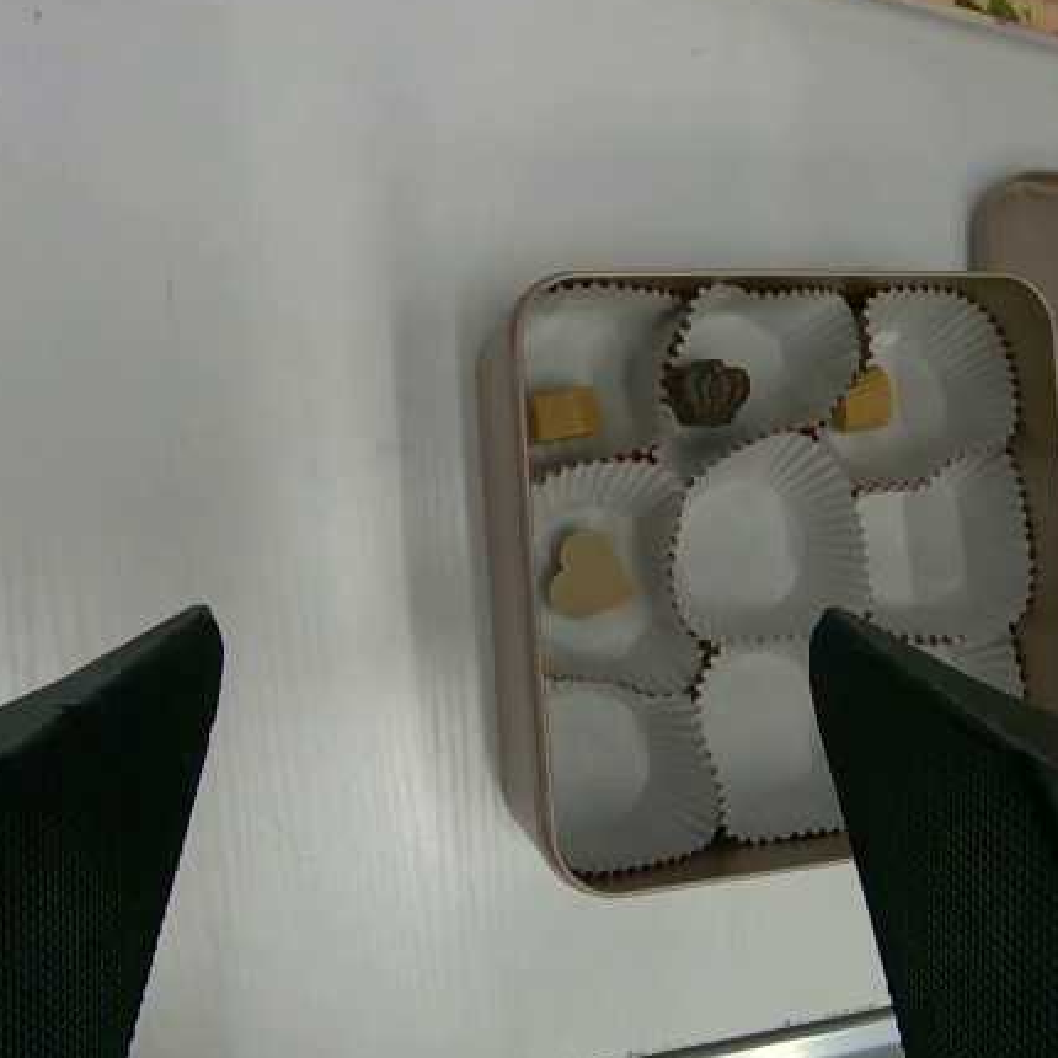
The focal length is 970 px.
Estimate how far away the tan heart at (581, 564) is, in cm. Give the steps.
Actual size ≈ 2.9 cm
Edge pixels: (571, 532), (598, 614)
Size in the image = √((598 − 571)² + (614 − 532)²) = 86 px
Distance = focal length × actual size / size in the image = 970 × 2.9 / 86 = 32.7 cm
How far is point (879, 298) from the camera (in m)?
0.331
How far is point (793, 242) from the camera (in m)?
0.354
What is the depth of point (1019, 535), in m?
0.333
